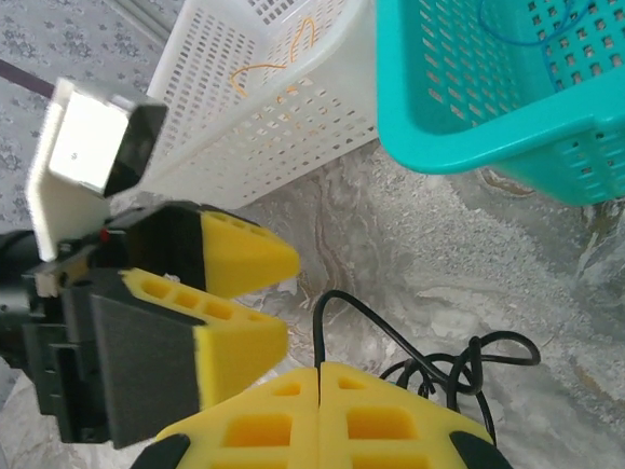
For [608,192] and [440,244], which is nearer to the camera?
[608,192]

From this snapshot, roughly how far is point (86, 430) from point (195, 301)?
0.063 metres

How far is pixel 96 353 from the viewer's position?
144 mm

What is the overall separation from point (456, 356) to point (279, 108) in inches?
6.51

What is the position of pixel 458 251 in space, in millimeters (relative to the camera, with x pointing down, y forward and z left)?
(9, 230, -80)

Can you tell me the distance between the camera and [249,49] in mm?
515

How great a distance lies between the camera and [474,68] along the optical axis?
20.2 cm

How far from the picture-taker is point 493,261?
214 mm

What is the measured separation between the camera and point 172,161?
0.926 feet

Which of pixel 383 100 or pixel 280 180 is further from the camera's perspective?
pixel 280 180

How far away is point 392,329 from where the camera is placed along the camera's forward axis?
0.223 m

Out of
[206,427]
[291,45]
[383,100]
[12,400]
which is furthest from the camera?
[12,400]

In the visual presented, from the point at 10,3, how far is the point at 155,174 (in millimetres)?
609

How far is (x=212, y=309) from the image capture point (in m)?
0.152

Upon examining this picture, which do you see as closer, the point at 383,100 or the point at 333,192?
the point at 383,100

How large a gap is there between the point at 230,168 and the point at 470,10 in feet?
0.602

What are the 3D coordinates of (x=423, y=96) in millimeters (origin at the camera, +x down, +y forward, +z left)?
(-52, 156, -42)

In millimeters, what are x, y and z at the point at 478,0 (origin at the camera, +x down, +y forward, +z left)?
(-143, 252, -101)

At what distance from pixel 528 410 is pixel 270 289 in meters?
0.196

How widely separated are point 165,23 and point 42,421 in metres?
0.691

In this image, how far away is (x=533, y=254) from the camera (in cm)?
20.1

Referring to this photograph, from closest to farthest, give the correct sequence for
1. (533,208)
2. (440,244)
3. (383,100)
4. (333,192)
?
(383,100), (533,208), (440,244), (333,192)

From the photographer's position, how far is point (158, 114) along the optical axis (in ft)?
0.623
